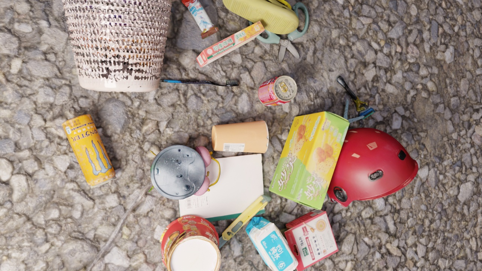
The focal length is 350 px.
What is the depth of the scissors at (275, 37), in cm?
87.1
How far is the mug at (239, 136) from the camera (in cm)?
80.9
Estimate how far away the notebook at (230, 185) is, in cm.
82.3
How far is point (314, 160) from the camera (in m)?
0.78
